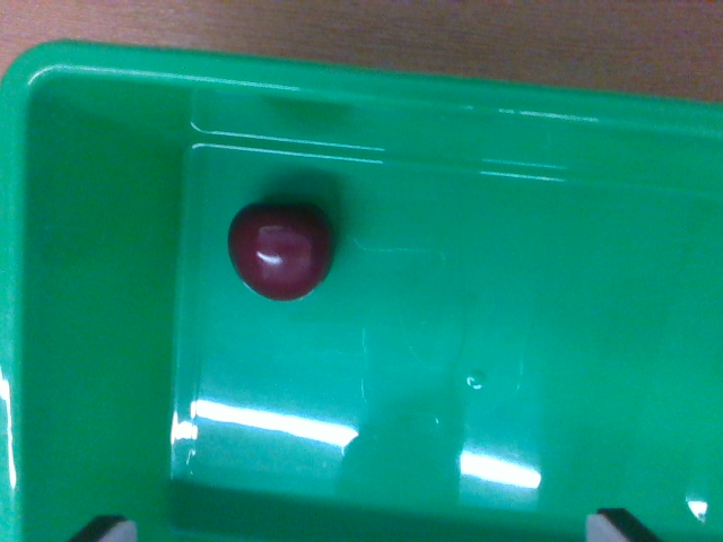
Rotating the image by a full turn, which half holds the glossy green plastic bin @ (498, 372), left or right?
right
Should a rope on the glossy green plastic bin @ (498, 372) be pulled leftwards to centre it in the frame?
yes
